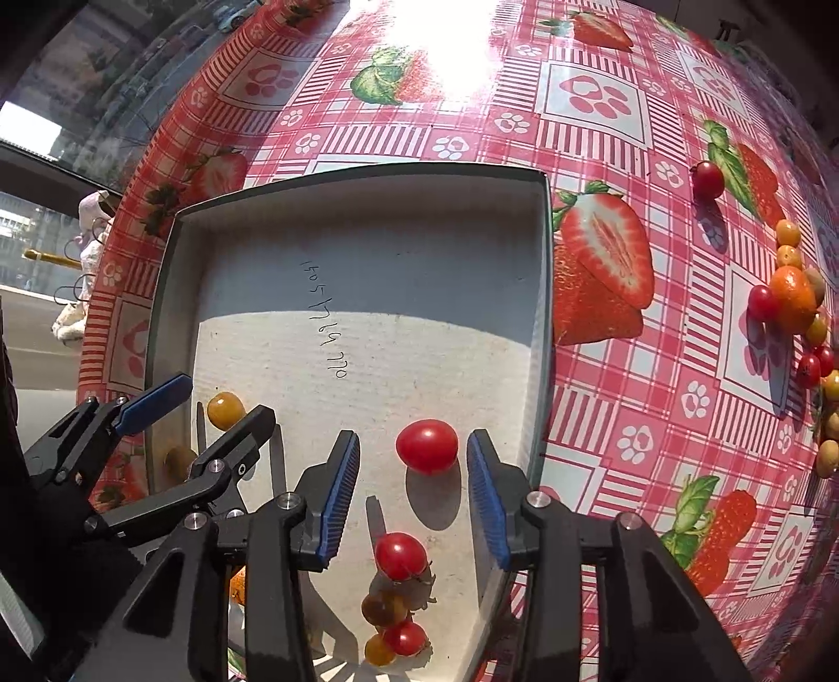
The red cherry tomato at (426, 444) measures 2.4cm across.
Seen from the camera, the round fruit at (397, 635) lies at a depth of 12.0cm.
